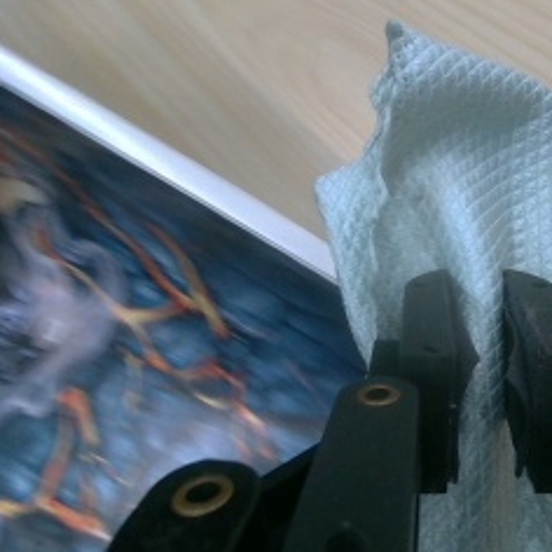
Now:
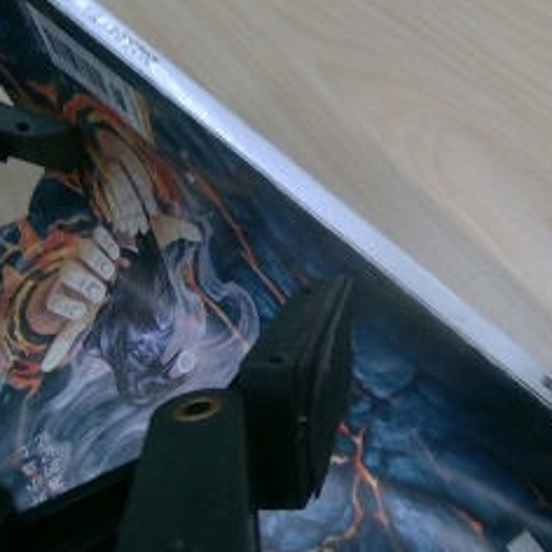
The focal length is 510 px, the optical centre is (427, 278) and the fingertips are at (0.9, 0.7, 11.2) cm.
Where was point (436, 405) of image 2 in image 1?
[308, 335]
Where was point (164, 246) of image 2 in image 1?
[10, 212]
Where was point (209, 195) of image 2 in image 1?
[29, 149]
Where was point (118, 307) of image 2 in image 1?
out of view
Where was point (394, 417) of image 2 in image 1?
[268, 353]
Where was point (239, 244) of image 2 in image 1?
[77, 198]
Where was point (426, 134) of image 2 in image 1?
[301, 44]
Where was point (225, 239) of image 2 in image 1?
[64, 195]
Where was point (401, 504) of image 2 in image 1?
[285, 438]
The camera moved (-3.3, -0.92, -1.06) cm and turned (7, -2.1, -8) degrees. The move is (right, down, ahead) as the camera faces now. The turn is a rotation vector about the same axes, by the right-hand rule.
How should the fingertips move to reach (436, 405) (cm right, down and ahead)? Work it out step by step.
In image 1: (308, 335)
Lens distortion: small
Without the rotation = (308, 335) rotated by (-7, 2.1, 8) degrees = (314, 382)
Disparity in x = 314 − 436 = -122 px
Pixels from centre = 314 − 427 = -113 px
Depth = (focal length × move right − pixels from centre × move ahead) ÷ disparity = (510 × (-3.3) − (-113) × (-1.06)) ÷ (-122) = (-1683 − 119.78) ÷ (-122) = -1802.78 ÷ (-122) = 14.8 cm
Right of the camera = (x − centre x) × depth ÷ focal length = (436 − 427) × 14.8 ÷ 510 = 0.3 cm
Down from the camera = (y − centre y) × depth ÷ focal length = (405 − 278) × 14.8 ÷ 510 = 3.7 cm
Offset = (right, down, depth) − fingertips = (0.3, 3.7, 14.8) − (0.9, 0.7, 11.2) = (-0.6, 3.0, 3.6) cm
Would the fingertips close on that exact spot? no
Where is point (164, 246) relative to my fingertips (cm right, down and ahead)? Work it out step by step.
In image 1: (10, 212)
Lens distortion: small
Without the rotation = (10, 212) rotated by (-7, 2.1, 8) degrees = (54, 222)
Disparity in x = 54 − 164 = -110 px
Pixels from centre = 54 − 427 = -373 px
Depth = (focal length × move right − pixels from centre × move ahead) ÷ disparity = (510 × (-3.3) − (-373) × (-1.06)) ÷ (-110) = (-1683 − 395.38) ÷ (-110) = -2078.38 ÷ (-110) = 18.9 cm
Right of the camera = (x − centre x) × depth ÷ focal length = (164 − 427) × 18.9 ÷ 510 = -9.7 cm
Down from the camera = (y − centre y) × depth ÷ focal length = (246 − 278) × 18.9 ÷ 510 = -1.2 cm
Offset = (right, down, depth) − fingertips = (-9.7, -1.2, 18.9) − (0.9, 0.7, 11.2) = (-10.6, -1.9, 7.7) cm
Would the fingertips close on that exact spot? no
